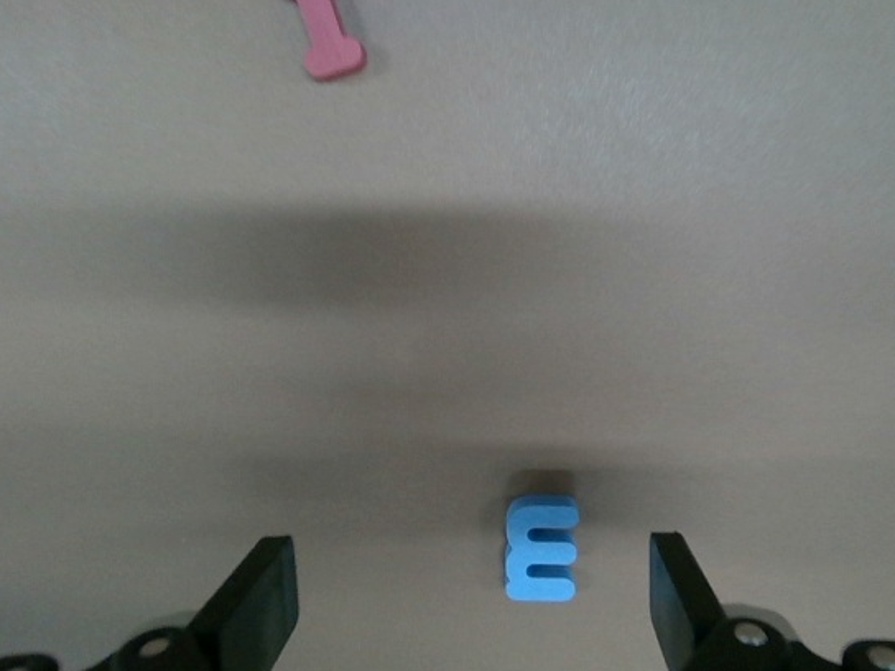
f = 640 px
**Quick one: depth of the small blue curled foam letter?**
21.0 cm

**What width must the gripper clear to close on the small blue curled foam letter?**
2.3 cm

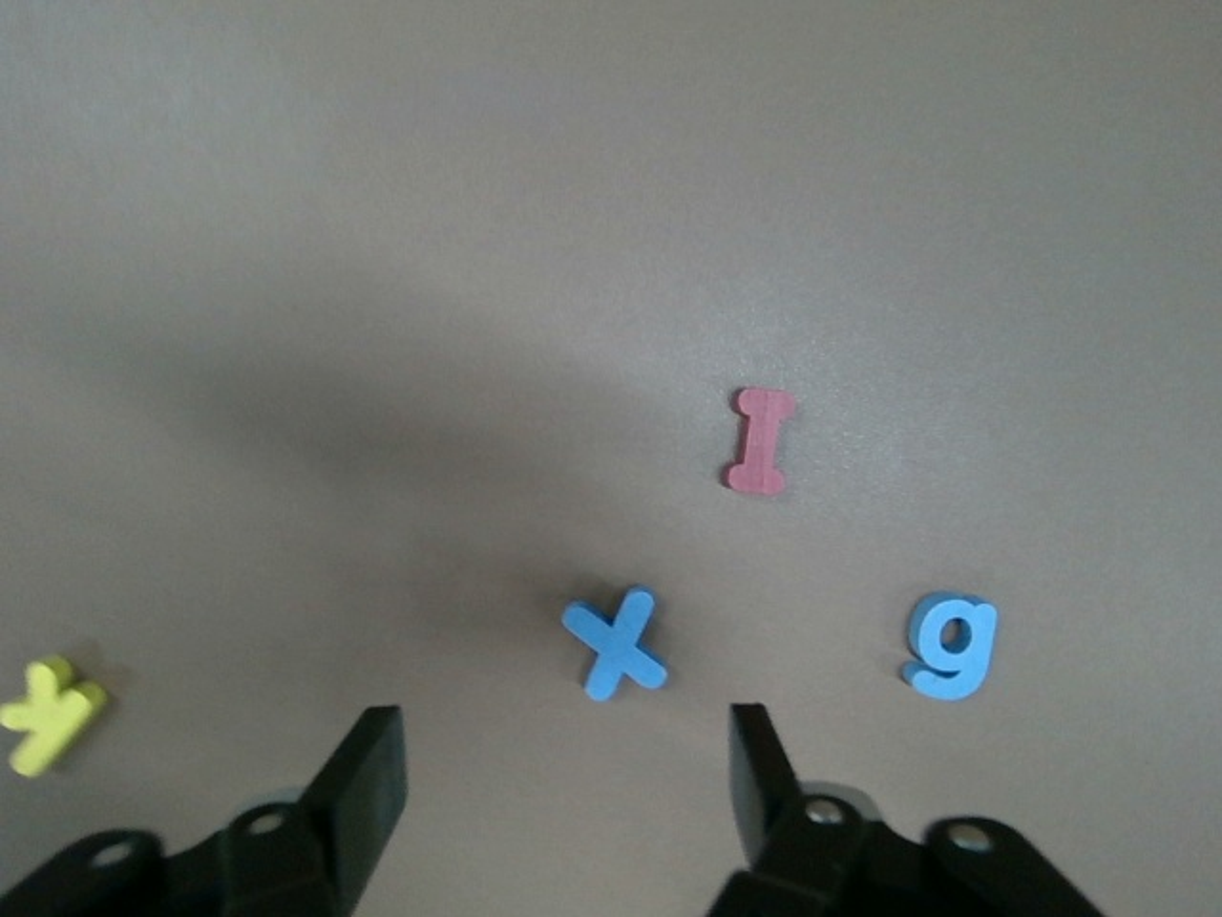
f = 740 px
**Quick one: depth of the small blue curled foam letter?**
22.9 cm

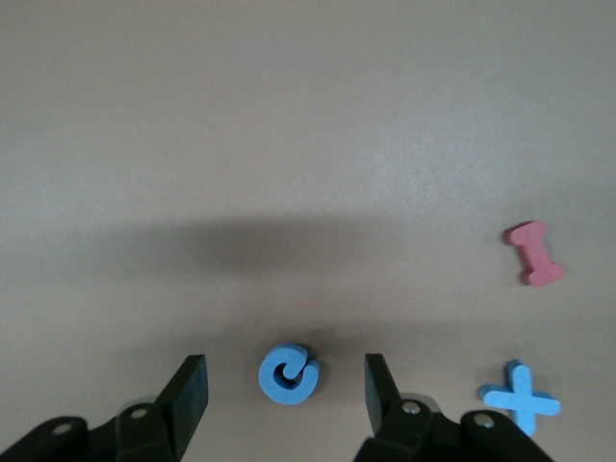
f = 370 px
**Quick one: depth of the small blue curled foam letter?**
20.2 cm

